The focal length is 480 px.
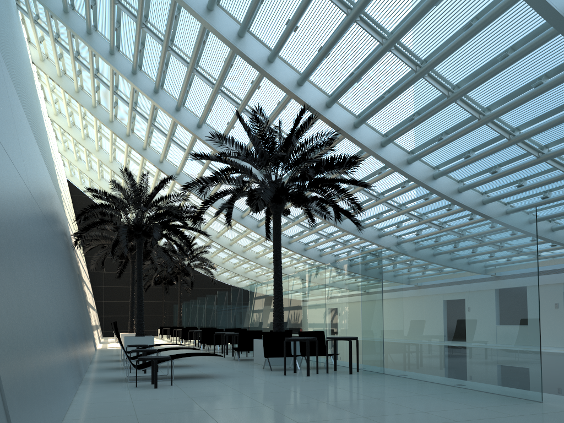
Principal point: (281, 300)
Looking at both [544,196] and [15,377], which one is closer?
[15,377]

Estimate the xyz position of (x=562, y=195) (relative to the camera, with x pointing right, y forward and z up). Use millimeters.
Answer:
(7715, 13202, 2888)

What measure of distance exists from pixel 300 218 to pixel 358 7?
40.0ft

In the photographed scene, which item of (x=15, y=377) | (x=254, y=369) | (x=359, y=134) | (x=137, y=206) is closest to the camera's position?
(x=15, y=377)

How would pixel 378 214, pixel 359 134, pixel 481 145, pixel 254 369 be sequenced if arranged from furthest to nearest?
pixel 378 214 → pixel 359 134 → pixel 481 145 → pixel 254 369

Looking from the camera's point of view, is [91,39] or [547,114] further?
[91,39]

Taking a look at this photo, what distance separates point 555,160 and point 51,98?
24552mm

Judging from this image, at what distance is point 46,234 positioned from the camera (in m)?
8.87

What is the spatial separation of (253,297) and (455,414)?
12905 millimetres

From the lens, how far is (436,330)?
849 centimetres

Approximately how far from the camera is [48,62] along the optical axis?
2204 cm

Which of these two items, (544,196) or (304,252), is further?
(304,252)

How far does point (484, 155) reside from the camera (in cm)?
1229

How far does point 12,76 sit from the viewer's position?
9317mm

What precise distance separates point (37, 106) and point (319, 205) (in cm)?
1065

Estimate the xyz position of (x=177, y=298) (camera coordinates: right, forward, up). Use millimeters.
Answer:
(-9186, 42039, 181)

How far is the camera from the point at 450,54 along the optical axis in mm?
9733

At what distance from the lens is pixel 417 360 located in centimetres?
902

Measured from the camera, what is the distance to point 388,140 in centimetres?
1331

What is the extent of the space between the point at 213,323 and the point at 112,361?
12.0 metres

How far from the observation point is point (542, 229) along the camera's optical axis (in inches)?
613

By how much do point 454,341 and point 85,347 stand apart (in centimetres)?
952

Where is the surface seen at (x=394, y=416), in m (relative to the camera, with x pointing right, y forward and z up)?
(1.30, 5.55, -1.34)
